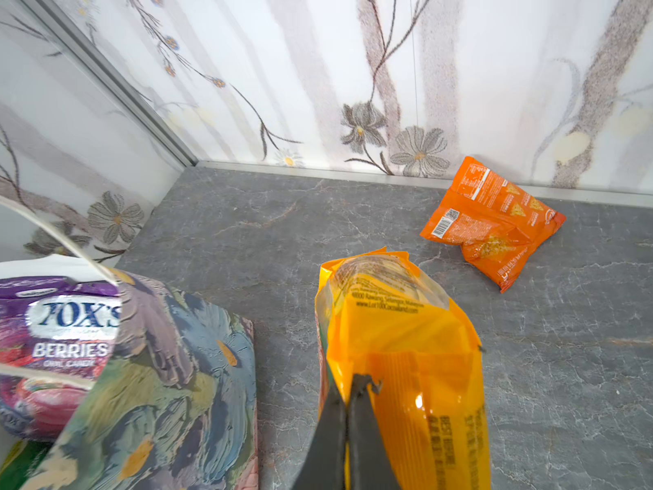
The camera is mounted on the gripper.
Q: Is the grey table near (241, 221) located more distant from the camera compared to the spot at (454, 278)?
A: yes
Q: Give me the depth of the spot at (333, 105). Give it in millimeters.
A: 449 mm
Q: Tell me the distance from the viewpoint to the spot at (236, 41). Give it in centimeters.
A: 41.9 cm
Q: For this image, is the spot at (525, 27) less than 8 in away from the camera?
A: no
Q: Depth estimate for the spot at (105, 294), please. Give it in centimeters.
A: 25.7 cm
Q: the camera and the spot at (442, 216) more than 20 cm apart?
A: yes
